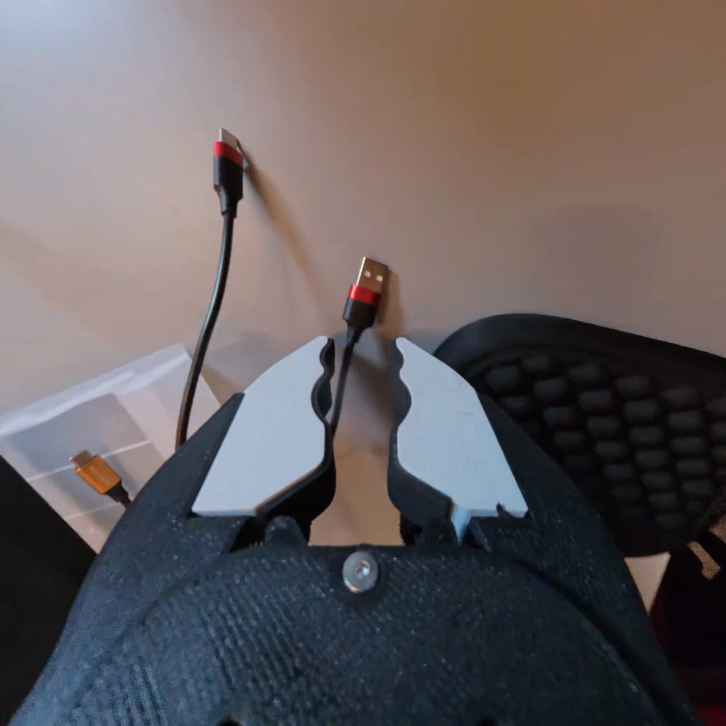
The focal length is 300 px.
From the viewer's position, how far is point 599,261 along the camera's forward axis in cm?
13.2

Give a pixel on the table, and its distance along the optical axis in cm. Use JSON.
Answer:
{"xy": [471, 118], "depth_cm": 11.4}

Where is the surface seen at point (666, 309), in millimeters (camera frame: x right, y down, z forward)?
(139, -25, 139)

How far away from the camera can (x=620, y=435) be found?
14.4cm

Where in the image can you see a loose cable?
(338,393)

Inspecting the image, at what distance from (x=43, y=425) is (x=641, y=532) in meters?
0.341

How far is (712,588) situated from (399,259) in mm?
831

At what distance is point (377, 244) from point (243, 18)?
0.284ft

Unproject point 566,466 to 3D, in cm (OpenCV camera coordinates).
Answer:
(10.2, 5.2, 15.2)

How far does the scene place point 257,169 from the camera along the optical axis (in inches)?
4.81

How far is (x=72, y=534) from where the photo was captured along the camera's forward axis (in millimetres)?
195

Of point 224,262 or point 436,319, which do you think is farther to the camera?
point 436,319

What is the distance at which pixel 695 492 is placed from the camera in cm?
15.6

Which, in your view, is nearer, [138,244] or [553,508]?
[553,508]

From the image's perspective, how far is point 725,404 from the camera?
13.6 cm

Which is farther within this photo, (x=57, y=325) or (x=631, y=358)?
(x=57, y=325)

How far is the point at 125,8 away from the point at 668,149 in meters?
0.202

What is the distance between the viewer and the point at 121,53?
0.109m

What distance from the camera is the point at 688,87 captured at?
0.356 feet
